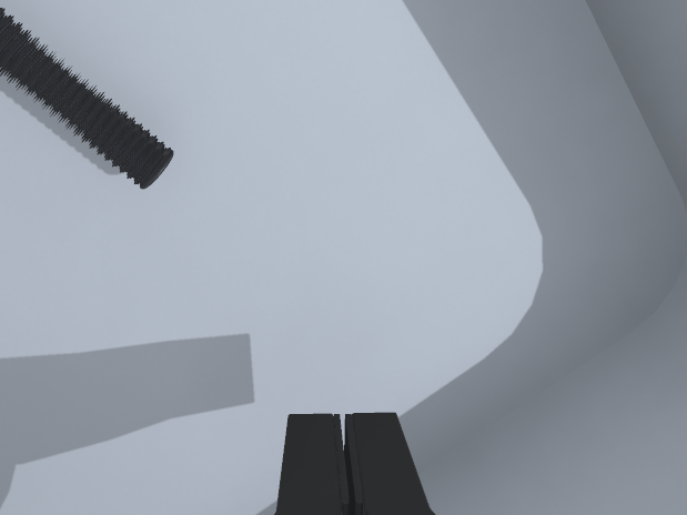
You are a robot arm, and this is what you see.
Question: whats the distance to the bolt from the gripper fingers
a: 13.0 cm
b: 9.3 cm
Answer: b

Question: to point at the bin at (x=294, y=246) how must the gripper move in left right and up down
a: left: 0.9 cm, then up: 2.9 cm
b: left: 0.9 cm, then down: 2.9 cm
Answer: a

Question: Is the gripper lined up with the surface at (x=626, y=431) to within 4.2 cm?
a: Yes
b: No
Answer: b

